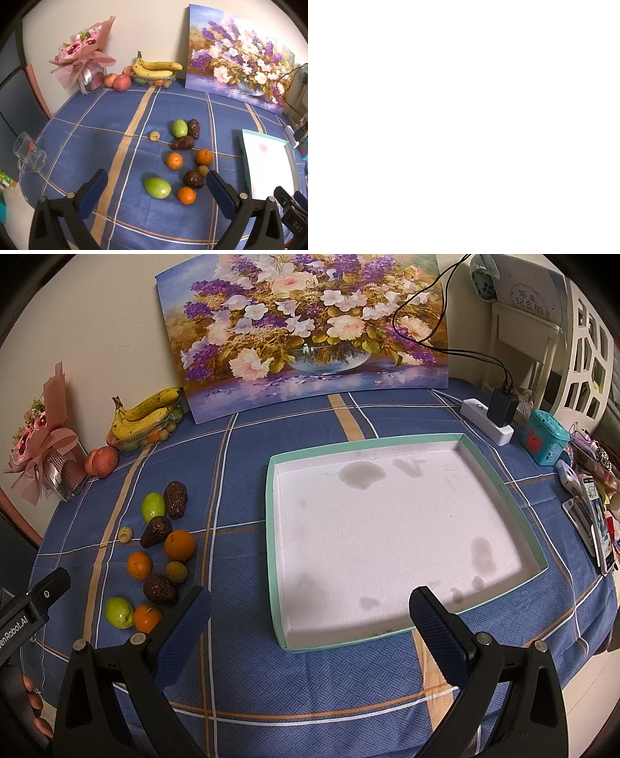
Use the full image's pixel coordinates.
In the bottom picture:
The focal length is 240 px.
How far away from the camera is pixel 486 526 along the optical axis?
0.231m

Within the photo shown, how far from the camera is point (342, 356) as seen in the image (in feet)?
1.294

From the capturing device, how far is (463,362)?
448 mm

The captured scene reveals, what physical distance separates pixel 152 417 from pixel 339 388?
1.366ft

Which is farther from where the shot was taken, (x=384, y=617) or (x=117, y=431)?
(x=117, y=431)

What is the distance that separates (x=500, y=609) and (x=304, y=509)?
25.3cm

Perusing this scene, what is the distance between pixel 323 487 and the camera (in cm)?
29.6

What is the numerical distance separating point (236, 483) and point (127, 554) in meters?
0.204

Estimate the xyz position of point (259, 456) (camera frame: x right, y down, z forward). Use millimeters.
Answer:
(-77, -99, 350)

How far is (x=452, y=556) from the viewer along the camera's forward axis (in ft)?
0.718

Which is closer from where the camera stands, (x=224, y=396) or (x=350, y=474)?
(x=350, y=474)

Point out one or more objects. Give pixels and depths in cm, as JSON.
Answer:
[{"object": "tray", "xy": [500, 487], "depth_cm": 23.6}]

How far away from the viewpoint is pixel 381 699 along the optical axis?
0.154m

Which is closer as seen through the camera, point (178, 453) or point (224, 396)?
point (178, 453)

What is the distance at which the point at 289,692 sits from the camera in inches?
6.60

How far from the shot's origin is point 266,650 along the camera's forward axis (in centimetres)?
19.4

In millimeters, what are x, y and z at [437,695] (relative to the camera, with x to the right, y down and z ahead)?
(113, 154, 144)

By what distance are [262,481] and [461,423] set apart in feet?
1.228
